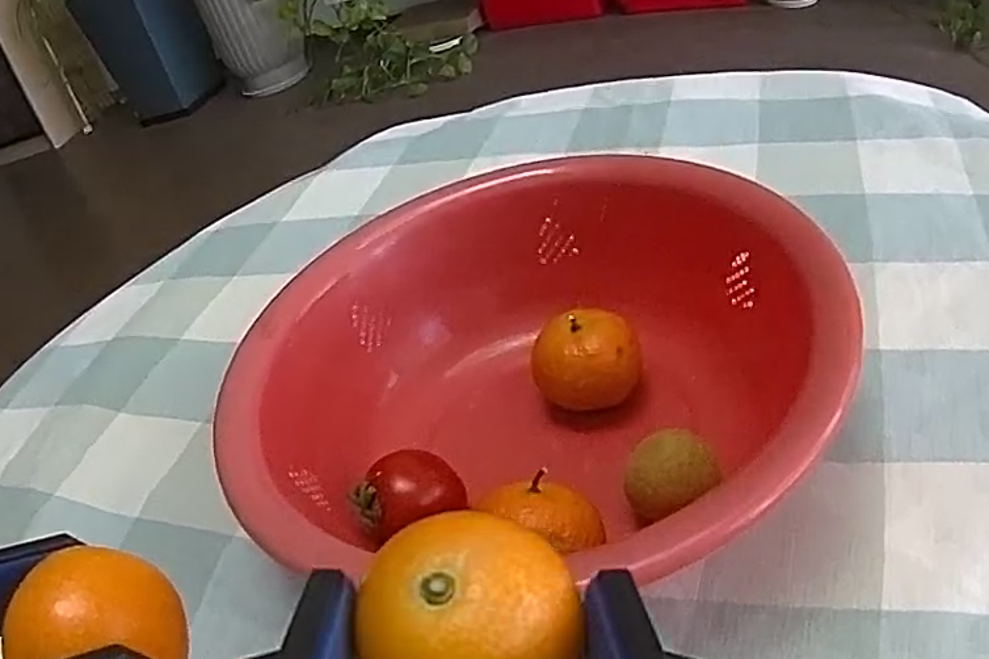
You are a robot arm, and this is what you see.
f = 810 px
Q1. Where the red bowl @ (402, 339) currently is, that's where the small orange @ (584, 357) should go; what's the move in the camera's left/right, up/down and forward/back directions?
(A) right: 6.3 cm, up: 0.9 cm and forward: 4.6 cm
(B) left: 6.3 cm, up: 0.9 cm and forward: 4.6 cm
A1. B

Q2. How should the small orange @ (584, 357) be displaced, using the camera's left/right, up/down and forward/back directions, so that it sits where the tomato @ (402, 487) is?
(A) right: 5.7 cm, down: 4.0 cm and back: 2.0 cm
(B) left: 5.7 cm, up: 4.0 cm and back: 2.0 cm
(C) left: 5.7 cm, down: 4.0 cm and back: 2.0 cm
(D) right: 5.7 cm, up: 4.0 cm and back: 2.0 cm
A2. C

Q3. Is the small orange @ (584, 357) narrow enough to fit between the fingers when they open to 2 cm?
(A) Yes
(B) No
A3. B

